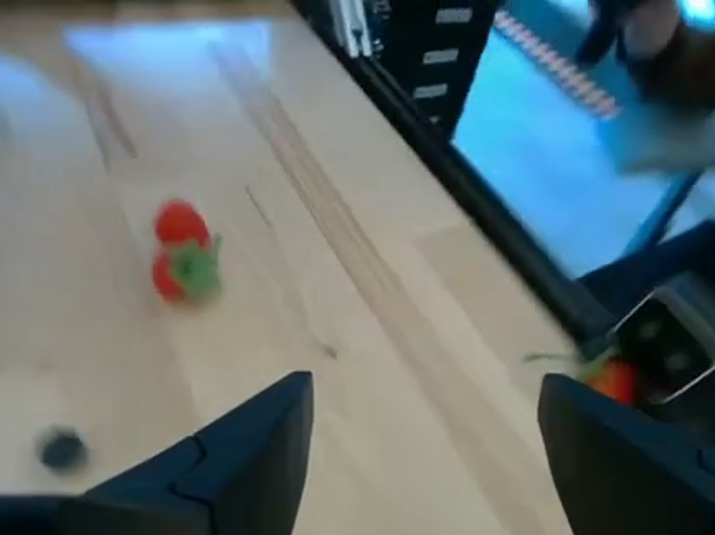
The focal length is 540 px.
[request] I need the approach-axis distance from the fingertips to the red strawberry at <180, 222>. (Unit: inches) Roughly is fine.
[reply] 6 inches
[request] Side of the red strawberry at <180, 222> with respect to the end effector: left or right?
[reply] left
